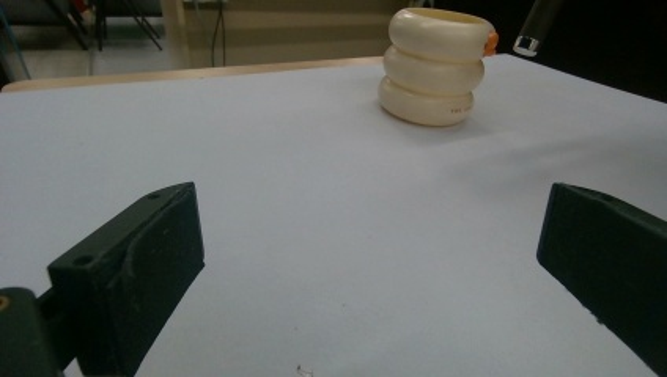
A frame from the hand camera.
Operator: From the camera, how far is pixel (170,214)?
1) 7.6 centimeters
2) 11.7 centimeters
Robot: 1) 7.6 centimeters
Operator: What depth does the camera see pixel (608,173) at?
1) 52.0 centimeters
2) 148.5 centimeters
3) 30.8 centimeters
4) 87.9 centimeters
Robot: 3) 30.8 centimeters
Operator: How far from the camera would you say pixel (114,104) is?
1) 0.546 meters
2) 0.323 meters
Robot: 2) 0.323 meters
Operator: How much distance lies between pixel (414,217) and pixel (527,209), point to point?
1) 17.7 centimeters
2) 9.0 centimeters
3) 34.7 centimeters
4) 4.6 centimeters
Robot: 2) 9.0 centimeters
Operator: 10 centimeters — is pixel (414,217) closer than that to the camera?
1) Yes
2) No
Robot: 2) No
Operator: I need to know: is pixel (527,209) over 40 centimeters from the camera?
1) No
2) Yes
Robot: 1) No
